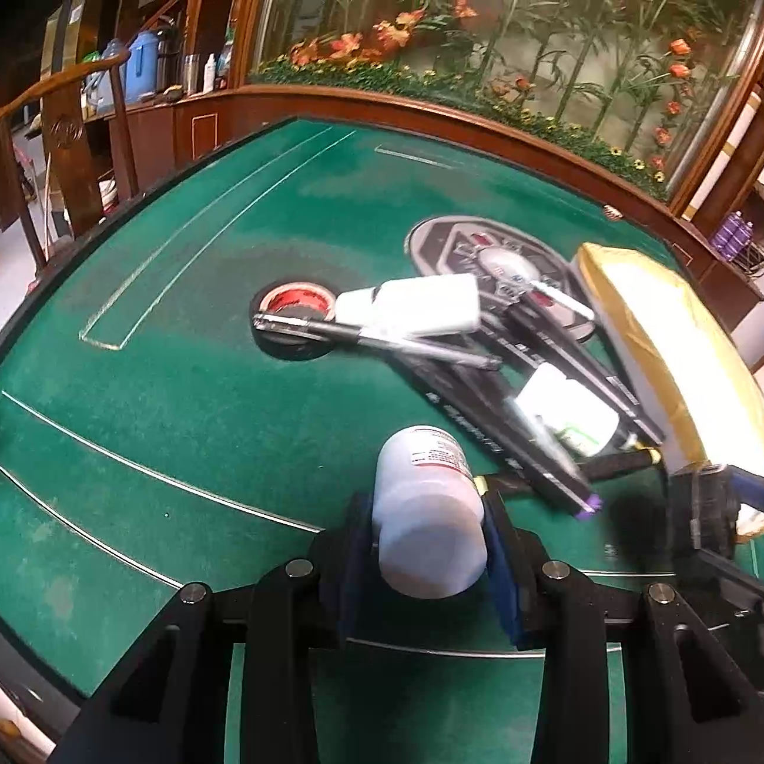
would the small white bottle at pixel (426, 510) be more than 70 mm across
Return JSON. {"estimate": false}
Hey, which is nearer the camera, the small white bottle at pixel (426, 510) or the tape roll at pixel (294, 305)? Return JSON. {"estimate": "small white bottle"}
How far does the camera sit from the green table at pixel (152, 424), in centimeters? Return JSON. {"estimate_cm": 15.3}
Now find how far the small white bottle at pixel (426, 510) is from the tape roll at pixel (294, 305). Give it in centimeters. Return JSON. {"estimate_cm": 17.9}
